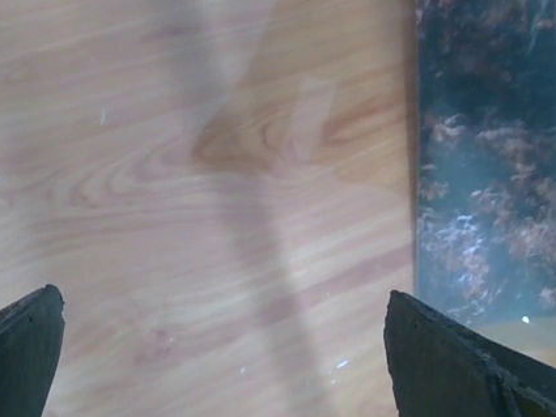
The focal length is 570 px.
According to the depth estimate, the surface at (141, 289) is 32.2 centimetres from the camera.
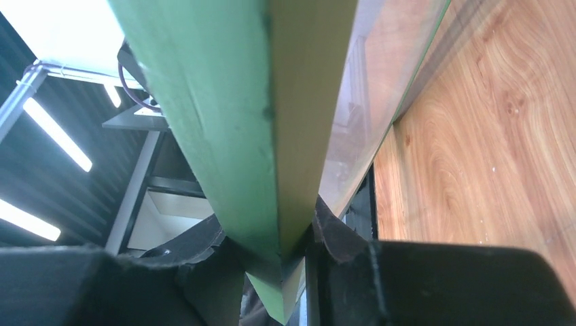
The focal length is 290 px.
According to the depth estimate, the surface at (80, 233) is 335.7 centimetres from the camera.
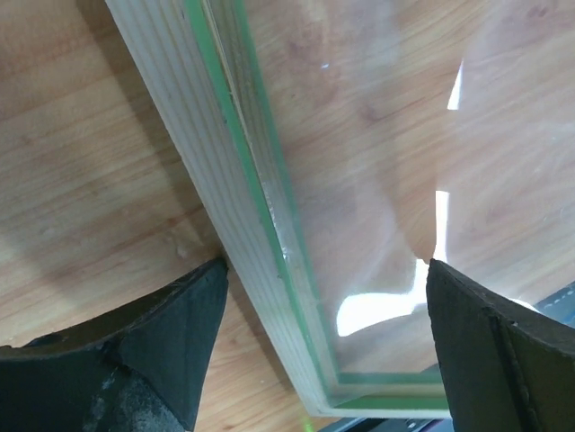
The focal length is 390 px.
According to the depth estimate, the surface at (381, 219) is 17.2 centimetres from the camera.
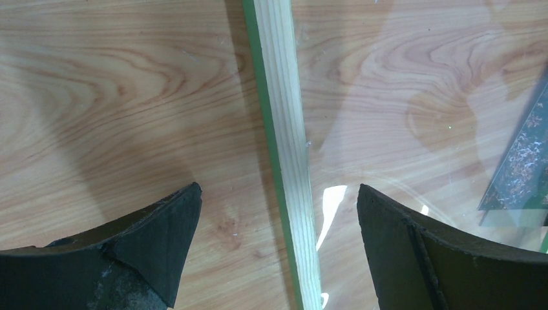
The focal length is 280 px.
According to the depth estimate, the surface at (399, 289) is 9.8 centimetres from the camera.
